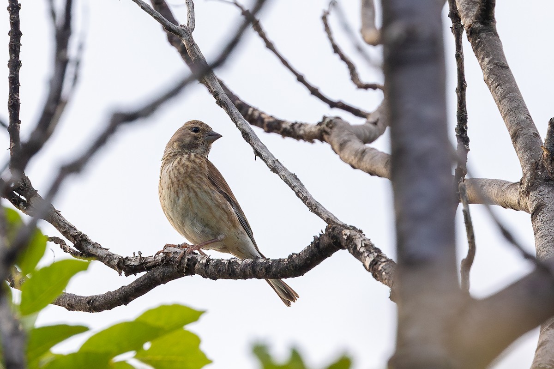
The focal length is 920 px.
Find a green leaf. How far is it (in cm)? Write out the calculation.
Pixel: (141, 329)
Opposite edges: (80, 349), (202, 312)
Size in the image = √((202 − 80)² + (349 − 312)²) = 127 px
Actual size ≈ 7.3 cm
Distance from the camera = focal length × actual size ÷ size in the image = 920 × 7.3 ÷ 127 = 52.9 cm
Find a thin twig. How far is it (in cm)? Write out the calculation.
Pixel: (471, 240)
Opposite edges: (463, 182), (467, 292)
Size in the image = √((467 − 463)² + (292 − 182)²) = 110 px
Actual size ≈ 6.7 cm
Distance from the camera = focal length × actual size ÷ size in the image = 920 × 6.7 ÷ 110 = 56.0 cm
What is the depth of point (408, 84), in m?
0.450
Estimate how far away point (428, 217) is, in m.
0.441
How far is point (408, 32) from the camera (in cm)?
45.2
